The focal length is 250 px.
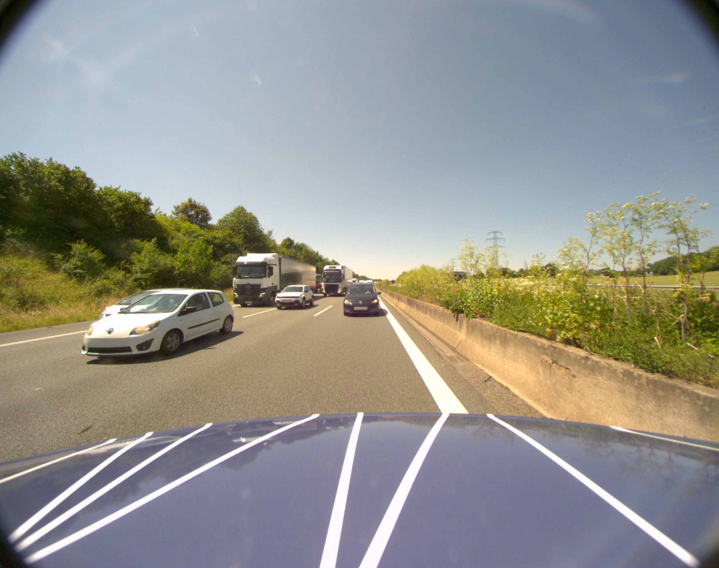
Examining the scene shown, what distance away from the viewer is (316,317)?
1273 centimetres

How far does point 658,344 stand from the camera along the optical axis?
244cm

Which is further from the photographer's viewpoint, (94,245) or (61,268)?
(94,245)

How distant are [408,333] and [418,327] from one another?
4.38 ft

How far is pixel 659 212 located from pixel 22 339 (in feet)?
51.6

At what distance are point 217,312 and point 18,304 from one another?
42.5 ft

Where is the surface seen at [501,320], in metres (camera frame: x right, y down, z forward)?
(2.33, 0.55, 4.18)

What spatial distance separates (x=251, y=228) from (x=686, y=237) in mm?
48318

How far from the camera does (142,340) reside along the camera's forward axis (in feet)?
17.5

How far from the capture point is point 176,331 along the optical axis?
594 cm

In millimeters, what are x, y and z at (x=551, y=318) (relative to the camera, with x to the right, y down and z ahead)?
(2490, 412, 3306)

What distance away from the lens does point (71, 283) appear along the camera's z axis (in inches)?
651

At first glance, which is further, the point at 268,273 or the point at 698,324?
the point at 268,273

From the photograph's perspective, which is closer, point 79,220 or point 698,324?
point 698,324

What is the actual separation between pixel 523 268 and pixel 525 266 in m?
0.08

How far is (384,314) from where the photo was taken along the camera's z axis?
44.3 feet

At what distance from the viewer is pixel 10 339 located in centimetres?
847

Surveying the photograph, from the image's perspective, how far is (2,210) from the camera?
672 inches

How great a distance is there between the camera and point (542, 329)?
3.22 meters

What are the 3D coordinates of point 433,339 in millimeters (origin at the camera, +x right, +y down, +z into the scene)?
(2133, 1539, 7465)

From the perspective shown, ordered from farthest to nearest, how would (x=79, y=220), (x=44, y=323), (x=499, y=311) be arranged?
(x=79, y=220) > (x=44, y=323) > (x=499, y=311)

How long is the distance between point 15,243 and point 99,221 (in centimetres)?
548

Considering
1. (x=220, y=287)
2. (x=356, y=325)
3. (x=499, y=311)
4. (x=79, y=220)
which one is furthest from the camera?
(x=220, y=287)
